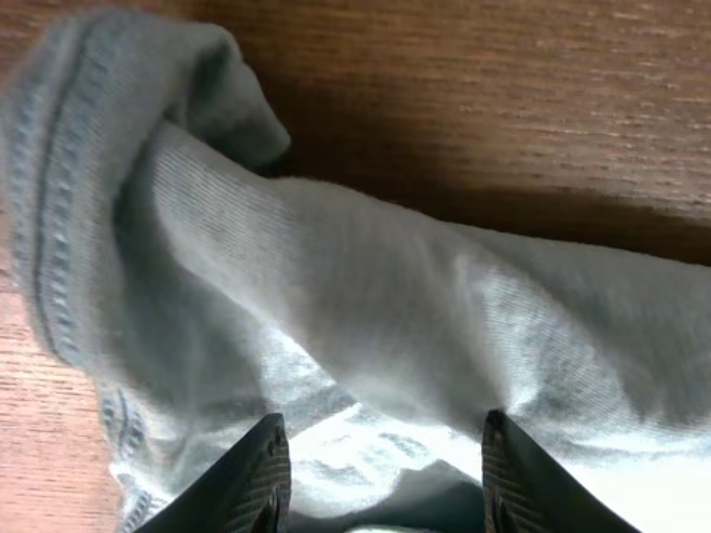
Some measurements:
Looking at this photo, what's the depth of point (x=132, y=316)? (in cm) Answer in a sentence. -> That's 8.5 cm.
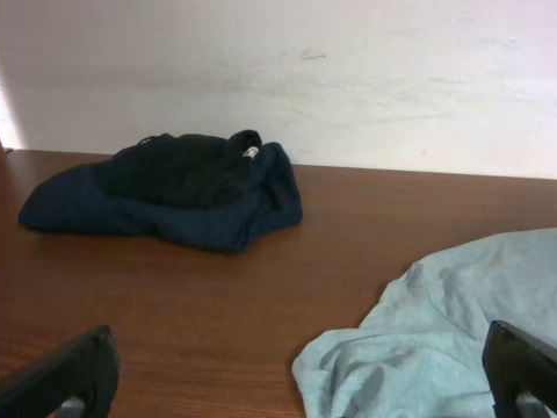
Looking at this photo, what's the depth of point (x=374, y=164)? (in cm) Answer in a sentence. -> That's 61.1 cm.
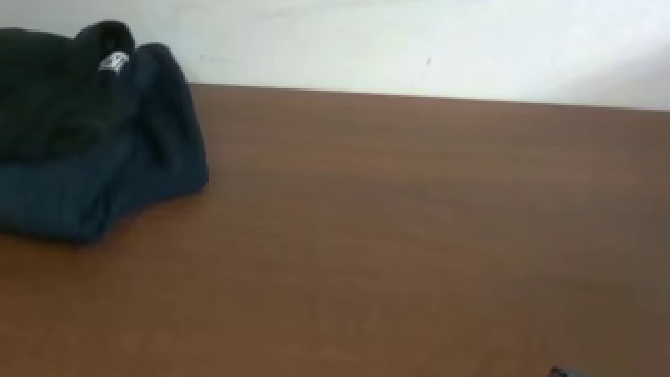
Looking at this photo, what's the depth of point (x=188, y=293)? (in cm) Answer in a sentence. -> That's 36.6 cm.
